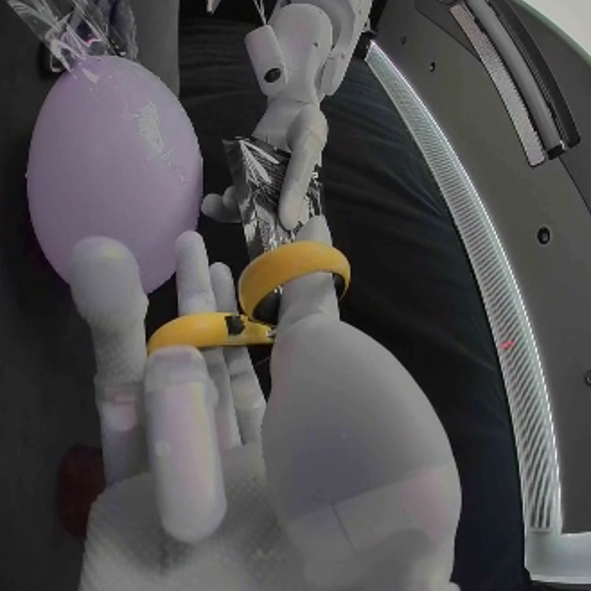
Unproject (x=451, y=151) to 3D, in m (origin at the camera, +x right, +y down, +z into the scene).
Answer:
(1.078, -0.820, 1.386)

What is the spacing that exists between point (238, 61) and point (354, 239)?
137.2 centimetres

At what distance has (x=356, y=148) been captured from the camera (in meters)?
1.344

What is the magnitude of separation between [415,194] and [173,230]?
153.6 cm

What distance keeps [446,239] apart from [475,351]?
1.850ft

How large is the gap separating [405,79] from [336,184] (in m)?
1.450

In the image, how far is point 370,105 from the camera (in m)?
1.704

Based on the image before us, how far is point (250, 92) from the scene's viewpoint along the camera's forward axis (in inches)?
49.93

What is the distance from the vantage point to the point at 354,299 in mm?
949

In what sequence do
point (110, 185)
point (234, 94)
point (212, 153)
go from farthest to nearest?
point (234, 94) → point (212, 153) → point (110, 185)

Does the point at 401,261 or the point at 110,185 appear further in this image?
the point at 401,261

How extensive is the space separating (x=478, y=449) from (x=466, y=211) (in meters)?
1.139

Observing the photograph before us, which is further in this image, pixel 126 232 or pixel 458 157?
pixel 458 157

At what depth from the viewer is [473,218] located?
127.0 centimetres

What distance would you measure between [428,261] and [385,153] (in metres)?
0.662

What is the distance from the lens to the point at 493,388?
38.89 inches

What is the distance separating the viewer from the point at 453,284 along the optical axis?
1174 mm

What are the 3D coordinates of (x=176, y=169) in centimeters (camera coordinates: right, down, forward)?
(-8.6, -7.6, 15.7)

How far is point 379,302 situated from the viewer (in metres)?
0.982

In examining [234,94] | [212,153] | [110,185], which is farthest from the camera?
[234,94]

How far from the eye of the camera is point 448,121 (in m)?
1.388

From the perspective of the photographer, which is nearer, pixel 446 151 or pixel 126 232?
pixel 126 232

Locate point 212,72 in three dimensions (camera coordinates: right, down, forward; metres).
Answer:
(-0.516, -1.166, 1.276)
